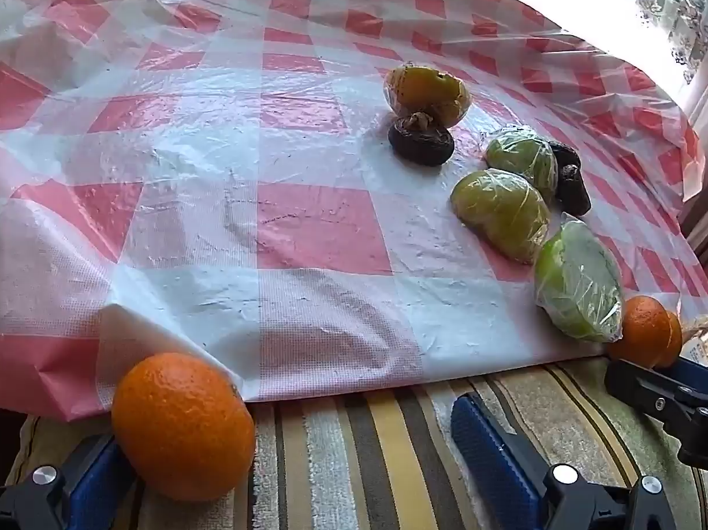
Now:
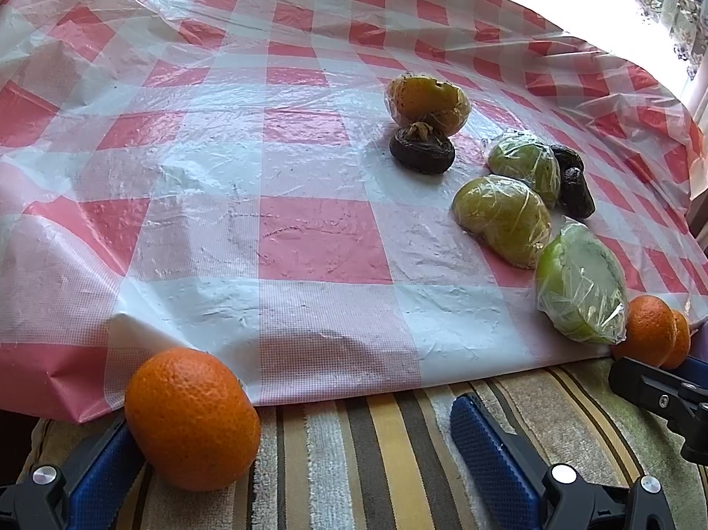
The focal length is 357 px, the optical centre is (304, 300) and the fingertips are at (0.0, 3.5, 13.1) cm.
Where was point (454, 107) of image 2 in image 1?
[455, 99]
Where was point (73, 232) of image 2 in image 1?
[63, 216]
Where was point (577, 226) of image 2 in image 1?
[577, 223]
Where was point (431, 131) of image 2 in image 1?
[430, 122]
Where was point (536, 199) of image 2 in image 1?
[535, 195]
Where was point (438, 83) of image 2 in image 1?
[439, 74]
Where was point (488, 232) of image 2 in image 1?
[487, 225]
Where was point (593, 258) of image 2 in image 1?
[592, 256]
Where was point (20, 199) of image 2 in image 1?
[8, 183]
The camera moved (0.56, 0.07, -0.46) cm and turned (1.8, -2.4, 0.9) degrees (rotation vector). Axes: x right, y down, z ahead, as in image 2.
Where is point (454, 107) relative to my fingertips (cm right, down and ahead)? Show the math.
Same point in image 1: (455, 99)
Lens distortion: too large to triangulate
Depth ~ 19.2 cm
Right of the camera ~ 9.8 cm
Down from the camera ~ -12.6 cm
From the fingertips = (right, down, depth) - fingertips = (9.8, -12.6, 19.2) - (0.0, 3.5, 13.1) = (9.8, -16.1, 6.1) cm
Between the fingers? no
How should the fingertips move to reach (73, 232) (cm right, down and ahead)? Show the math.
Same point in image 1: (63, 216)
Lens distortion: too large to triangulate
Depth ~ 12.5 cm
Right of the camera ~ -9.7 cm
Down from the camera ~ -2.9 cm
From the fingertips = (right, down, depth) - fingertips = (-9.7, -2.9, 12.5) - (0.0, 3.5, 13.1) = (-9.7, -6.4, -0.6) cm
Between the fingers? no
